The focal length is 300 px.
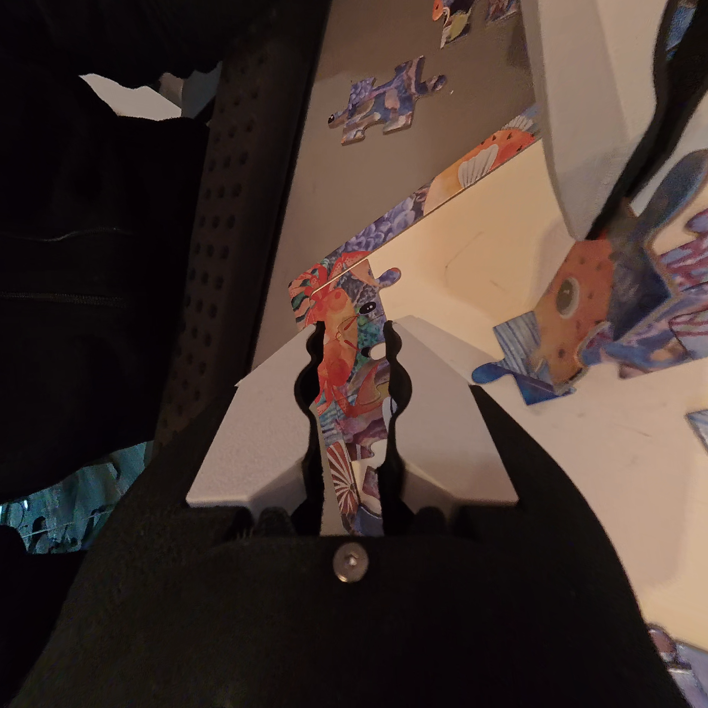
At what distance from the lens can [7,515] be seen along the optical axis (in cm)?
273.8

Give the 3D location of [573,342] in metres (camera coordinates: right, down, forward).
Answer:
(0.080, -0.004, 0.110)

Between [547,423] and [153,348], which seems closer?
[547,423]

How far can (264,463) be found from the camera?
0.070 metres

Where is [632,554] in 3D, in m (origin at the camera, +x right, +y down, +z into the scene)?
(0.090, 0.064, 0.097)

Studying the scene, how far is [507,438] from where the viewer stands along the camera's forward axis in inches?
3.02

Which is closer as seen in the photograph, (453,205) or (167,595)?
(167,595)

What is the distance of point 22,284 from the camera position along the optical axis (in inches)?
7.52

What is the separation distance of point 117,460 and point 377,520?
2.896 m

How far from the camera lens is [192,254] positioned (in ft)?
0.815

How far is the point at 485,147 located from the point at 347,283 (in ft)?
0.297

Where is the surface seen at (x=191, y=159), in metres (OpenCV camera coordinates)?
(-0.150, -0.180, 0.278)

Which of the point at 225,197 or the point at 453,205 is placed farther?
the point at 225,197

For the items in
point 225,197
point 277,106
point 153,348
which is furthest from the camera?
point 153,348

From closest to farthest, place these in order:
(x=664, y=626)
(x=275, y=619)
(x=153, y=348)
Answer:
(x=275, y=619) → (x=664, y=626) → (x=153, y=348)

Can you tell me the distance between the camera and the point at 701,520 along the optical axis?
8.9 centimetres

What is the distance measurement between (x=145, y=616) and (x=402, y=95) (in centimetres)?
21.7

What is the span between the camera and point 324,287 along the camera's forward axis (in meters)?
0.186

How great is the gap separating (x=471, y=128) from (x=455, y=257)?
59mm

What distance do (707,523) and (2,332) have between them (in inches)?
13.40

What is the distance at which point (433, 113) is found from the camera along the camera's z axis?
0.487 feet

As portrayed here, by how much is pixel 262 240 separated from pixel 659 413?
220mm

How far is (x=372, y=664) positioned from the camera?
4.0 centimetres
